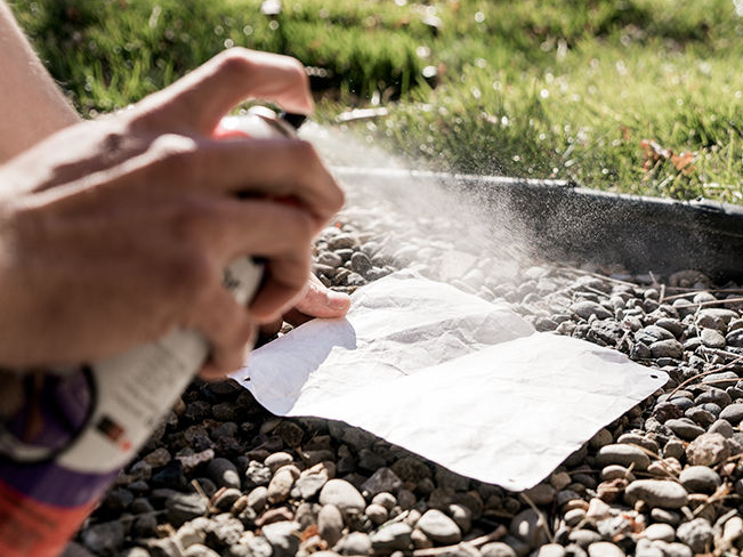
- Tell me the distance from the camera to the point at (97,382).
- Maybe 384 millimeters.
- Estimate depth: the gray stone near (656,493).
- Estimated at 497 millimeters.
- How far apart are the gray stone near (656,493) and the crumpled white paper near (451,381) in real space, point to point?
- Straight line: 133 millimeters.
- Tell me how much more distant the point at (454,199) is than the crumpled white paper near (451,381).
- Roughly 191 millimeters farther from the camera.
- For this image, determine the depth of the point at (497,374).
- 576 millimeters, roughly.
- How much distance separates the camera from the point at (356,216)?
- Around 791 millimeters.
